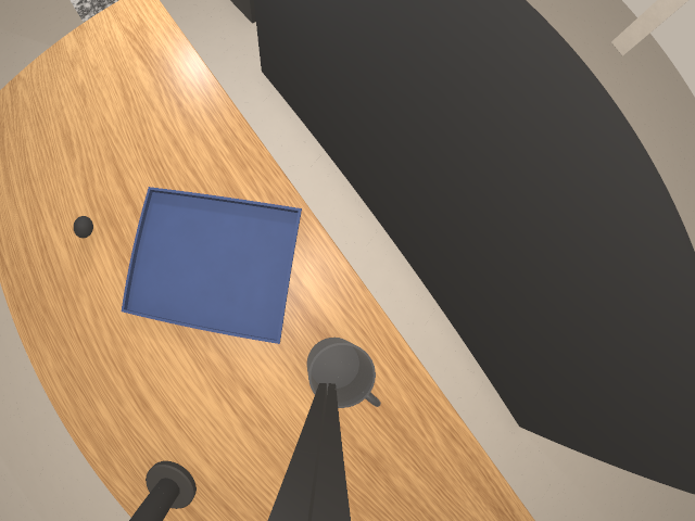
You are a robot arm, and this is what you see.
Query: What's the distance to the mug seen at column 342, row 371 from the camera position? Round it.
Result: about 21in
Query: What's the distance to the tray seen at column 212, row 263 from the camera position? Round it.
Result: about 21in
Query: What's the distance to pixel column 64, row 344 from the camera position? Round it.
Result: about 18in
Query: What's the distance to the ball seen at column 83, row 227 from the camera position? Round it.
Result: about 19in
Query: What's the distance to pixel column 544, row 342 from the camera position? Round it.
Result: about 30in
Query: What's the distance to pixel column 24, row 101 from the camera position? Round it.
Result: about 20in
